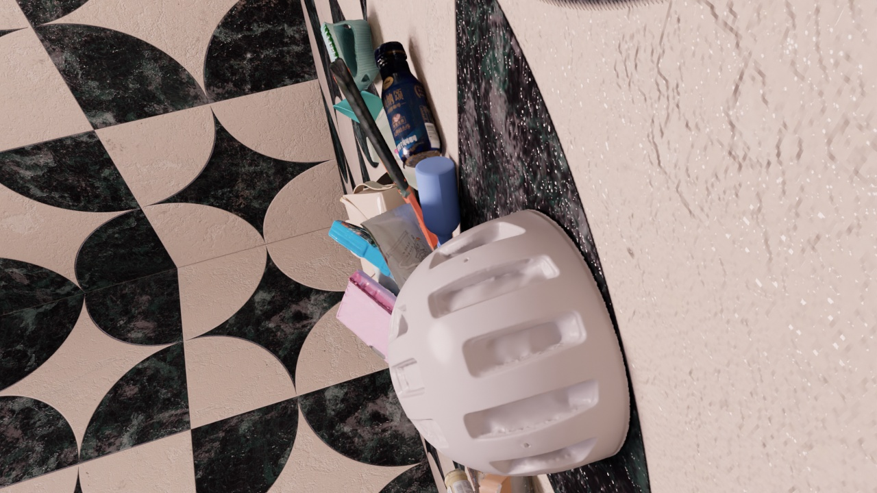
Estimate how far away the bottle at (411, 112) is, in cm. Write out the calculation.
Endpoints: (387, 41), (422, 159)
True size ~ 15.6 cm
Apparent size = sqrt((422 - 387)**2 + (159 - 41)**2) = 123 px
Focal length ~ 630 px
Distance = focal length * true size / apparent size = 630 * 15.6 / 123 = 79.9 cm
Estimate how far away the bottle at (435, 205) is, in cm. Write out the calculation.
Endpoints: (432, 156), (444, 243)
True size ~ 10.9 cm
Apparent size = sqrt((444 - 432)**2 + (243 - 156)**2) = 88 px
Distance = focal length * true size / apparent size = 630 * 10.9 / 88 = 78.0 cm
